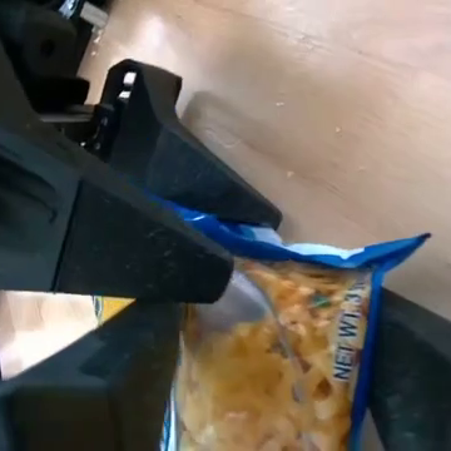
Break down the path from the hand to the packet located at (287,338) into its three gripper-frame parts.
right: 0.2 inches; down: 0.0 inches; back: 0.7 inches
